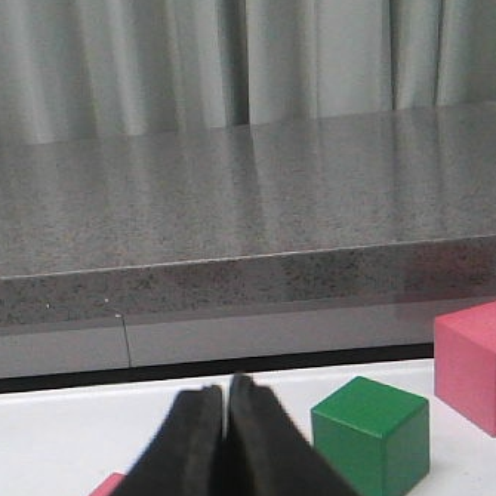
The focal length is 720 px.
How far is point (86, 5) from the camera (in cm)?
109.4
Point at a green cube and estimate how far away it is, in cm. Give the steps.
Position in the image: (367, 425)
Edges: (337, 390), (422, 477)
Size in pixels = √((422 - 337)² + (477 - 390)²) = 122 px
Actual size ≈ 6.8 cm
Depth = focal length · actual size / size in pixels = 720 · 6.8 / 122 = 40.1 cm
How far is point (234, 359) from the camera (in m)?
0.57
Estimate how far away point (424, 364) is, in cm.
55.0
